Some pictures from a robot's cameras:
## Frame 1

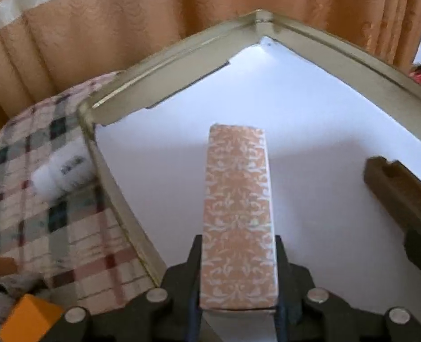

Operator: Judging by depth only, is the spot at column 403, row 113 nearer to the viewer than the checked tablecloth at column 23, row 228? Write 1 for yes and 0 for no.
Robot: 1
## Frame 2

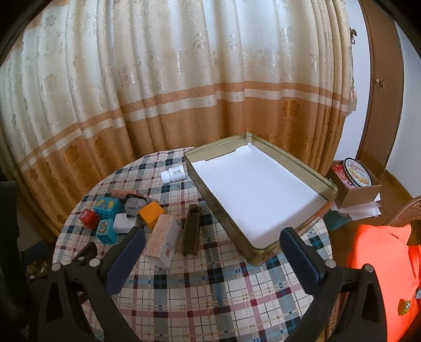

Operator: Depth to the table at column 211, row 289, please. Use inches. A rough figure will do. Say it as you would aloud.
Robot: Seven inches.
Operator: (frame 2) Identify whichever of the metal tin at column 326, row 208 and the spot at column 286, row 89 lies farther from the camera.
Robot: The spot at column 286, row 89.
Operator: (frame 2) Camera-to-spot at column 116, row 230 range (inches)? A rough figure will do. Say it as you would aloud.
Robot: Ten inches.
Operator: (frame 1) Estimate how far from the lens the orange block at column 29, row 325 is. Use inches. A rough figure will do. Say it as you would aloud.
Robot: Four inches.
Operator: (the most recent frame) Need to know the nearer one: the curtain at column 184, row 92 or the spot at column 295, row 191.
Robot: The spot at column 295, row 191.
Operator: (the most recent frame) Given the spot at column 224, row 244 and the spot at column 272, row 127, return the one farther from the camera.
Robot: The spot at column 272, row 127.
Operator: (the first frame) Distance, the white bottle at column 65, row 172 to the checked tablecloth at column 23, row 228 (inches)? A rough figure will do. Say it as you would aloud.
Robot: Three inches.
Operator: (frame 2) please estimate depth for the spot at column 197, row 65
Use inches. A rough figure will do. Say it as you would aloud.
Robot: Fifteen inches.
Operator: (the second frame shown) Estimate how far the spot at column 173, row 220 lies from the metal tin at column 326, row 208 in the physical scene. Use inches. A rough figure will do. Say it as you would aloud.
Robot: Ten inches.
